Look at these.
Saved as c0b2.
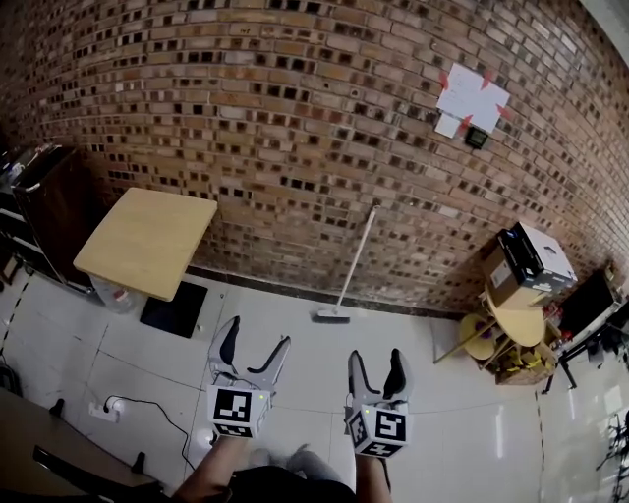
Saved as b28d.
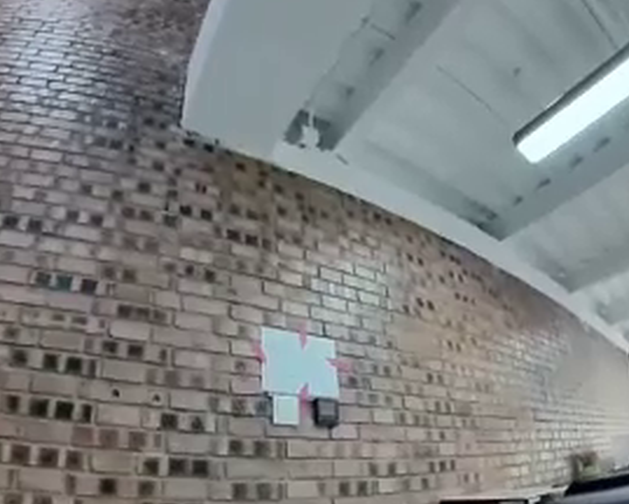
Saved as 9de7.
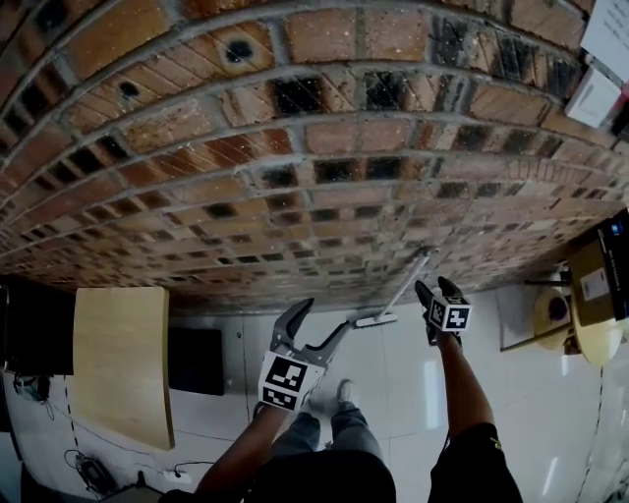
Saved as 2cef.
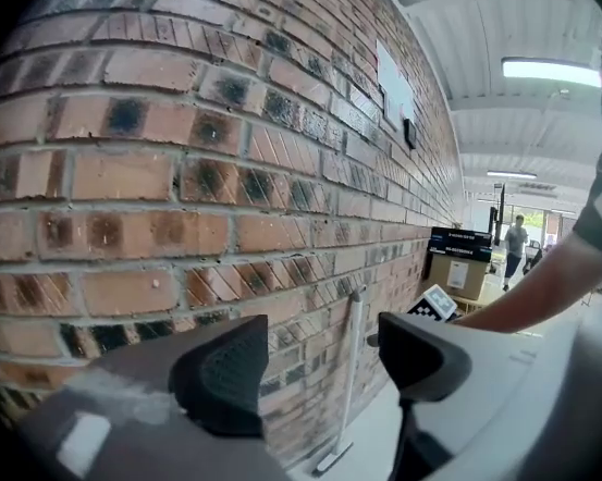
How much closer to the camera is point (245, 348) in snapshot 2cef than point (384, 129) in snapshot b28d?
1.97 metres.
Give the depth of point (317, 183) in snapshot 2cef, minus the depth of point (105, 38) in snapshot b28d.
-1.30 metres.
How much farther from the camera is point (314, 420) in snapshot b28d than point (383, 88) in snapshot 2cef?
0.73 metres.
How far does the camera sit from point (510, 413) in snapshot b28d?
1.73 metres.
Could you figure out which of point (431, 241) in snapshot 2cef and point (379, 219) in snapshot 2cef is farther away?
Point (431, 241) in snapshot 2cef.
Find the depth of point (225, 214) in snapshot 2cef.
0.19 metres.
